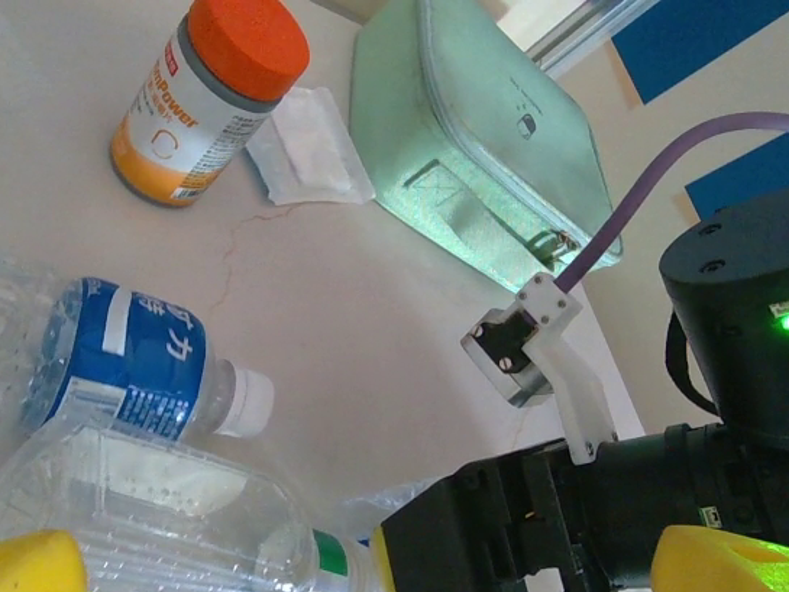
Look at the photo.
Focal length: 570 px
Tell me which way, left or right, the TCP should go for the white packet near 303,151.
The answer is left.
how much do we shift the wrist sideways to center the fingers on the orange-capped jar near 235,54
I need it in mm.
Estimate: 52mm left.
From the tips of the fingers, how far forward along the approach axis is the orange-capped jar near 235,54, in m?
Something like 0.187m.
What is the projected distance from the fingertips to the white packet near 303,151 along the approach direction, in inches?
13.6in.
